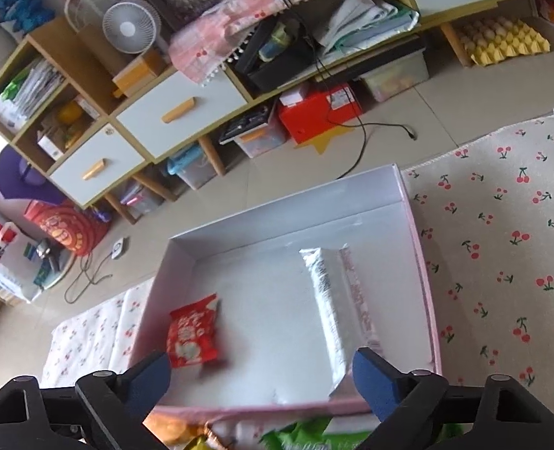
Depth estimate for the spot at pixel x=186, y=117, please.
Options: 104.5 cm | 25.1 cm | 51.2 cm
104.5 cm

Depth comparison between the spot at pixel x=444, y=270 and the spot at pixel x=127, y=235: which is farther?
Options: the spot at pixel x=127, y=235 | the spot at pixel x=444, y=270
the spot at pixel x=127, y=235

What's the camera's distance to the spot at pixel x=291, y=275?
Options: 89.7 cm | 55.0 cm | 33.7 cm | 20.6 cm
33.7 cm

